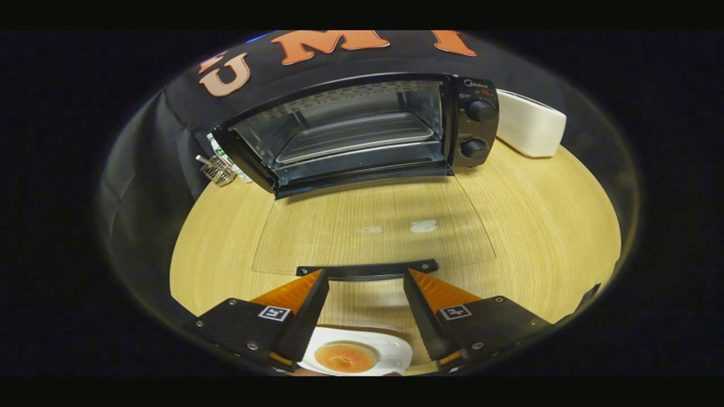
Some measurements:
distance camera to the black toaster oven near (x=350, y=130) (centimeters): 29.6
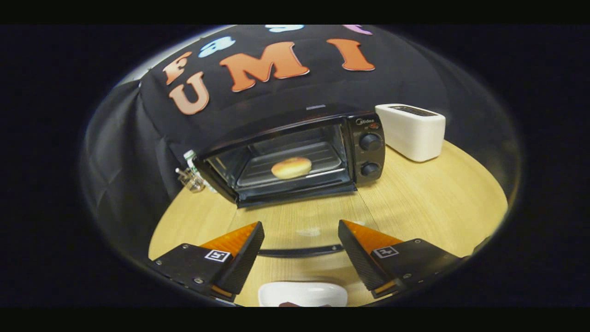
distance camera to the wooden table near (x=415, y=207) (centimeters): 22.2
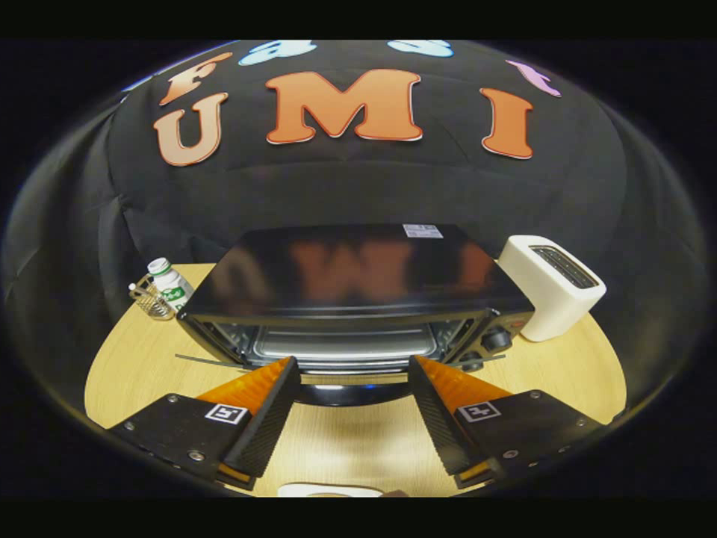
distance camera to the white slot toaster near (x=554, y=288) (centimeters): 29.4
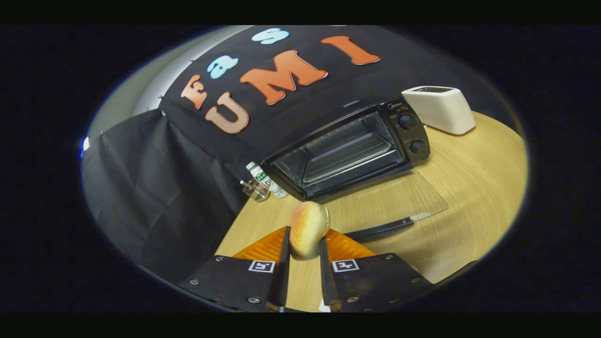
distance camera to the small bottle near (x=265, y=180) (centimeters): 54.8
